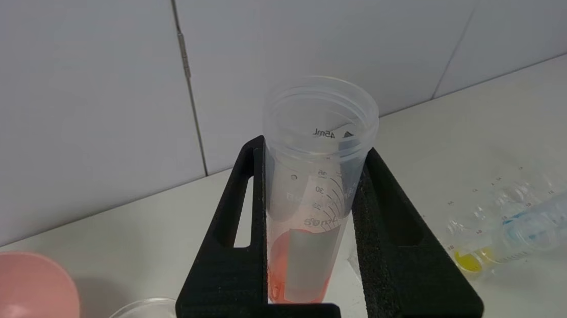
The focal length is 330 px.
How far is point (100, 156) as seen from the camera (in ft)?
1.106

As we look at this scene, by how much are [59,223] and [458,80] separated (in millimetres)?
627

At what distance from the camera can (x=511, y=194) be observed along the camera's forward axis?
0.438 m

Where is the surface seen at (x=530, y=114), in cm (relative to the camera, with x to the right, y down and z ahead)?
(41.3, -7.5, 55.0)

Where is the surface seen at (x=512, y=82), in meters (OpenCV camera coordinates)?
(0.425, -0.143, 0.611)

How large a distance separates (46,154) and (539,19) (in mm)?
731

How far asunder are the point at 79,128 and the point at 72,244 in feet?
0.467

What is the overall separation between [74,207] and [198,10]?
261mm

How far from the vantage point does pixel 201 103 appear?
35.0cm

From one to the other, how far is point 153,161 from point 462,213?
15.08 inches

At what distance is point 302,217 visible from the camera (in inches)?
4.34

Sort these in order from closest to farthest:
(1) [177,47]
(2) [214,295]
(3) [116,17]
(2) [214,295]
(3) [116,17]
(1) [177,47]

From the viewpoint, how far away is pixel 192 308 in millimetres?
65

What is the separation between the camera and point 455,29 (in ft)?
1.513

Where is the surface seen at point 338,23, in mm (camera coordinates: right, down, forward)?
(61, -149, 360)

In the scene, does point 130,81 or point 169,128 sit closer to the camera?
point 130,81

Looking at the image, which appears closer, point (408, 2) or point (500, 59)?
point (408, 2)

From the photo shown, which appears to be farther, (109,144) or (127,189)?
(127,189)

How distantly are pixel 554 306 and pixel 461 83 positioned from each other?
1.219 ft

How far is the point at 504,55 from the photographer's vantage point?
0.578 metres

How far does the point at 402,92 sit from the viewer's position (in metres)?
0.513

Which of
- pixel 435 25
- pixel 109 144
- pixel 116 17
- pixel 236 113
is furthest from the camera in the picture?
pixel 435 25

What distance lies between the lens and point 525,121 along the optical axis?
0.538 meters
